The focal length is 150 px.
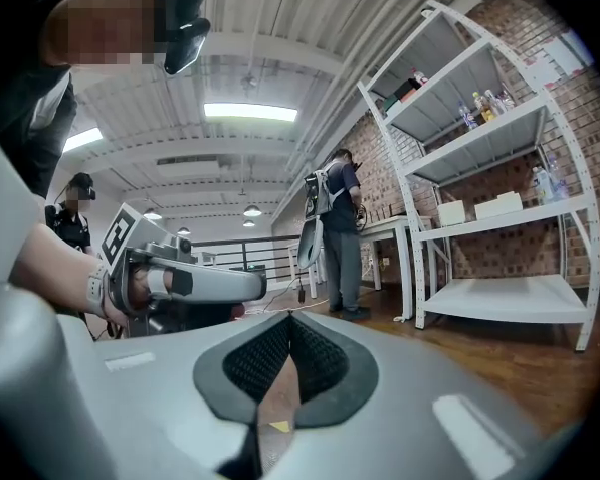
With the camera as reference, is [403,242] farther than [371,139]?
No

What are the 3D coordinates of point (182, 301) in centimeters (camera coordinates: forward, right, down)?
(10.3, -9.8, 5.2)

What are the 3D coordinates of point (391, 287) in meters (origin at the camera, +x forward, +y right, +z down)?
(1.553, 1.045, 0.538)

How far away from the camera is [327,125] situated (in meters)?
2.073

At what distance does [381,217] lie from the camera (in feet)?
5.356

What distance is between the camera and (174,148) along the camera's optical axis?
6.456 ft

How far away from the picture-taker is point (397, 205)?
146.4 centimetres

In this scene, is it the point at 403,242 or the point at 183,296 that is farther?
the point at 403,242

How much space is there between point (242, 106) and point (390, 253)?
2.375m

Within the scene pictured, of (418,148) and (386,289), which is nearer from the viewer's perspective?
(418,148)

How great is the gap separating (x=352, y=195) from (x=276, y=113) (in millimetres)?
1471

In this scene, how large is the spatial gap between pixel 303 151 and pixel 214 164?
5.834 feet

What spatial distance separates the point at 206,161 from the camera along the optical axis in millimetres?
2463

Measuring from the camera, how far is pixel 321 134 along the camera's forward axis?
2.253 m

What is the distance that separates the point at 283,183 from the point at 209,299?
4627 millimetres

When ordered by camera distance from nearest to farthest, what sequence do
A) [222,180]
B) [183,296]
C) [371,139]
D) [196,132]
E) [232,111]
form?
[183,296] → [232,111] → [371,139] → [196,132] → [222,180]

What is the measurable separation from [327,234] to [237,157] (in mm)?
2861

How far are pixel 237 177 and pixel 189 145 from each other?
1.671 metres

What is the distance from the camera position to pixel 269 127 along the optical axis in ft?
7.585

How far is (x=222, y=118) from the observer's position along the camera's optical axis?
6.202ft

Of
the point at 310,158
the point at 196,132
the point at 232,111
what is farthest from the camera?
the point at 310,158

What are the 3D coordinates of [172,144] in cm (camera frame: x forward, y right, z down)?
(194.8, -227.4, -172.1)

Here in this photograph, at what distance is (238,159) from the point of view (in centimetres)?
296.9
